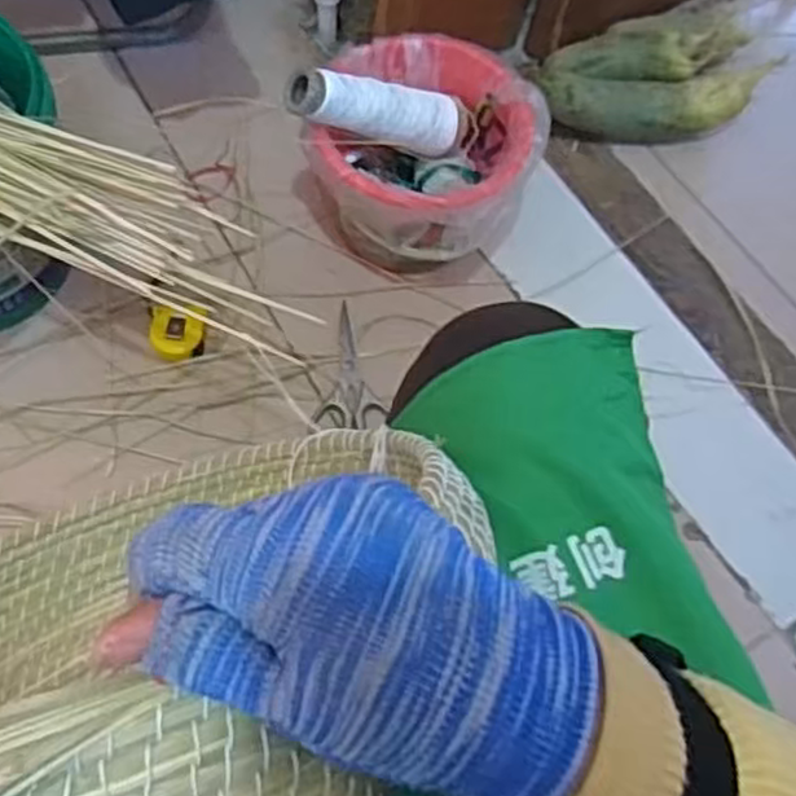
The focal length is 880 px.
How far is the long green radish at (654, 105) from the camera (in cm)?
106.1
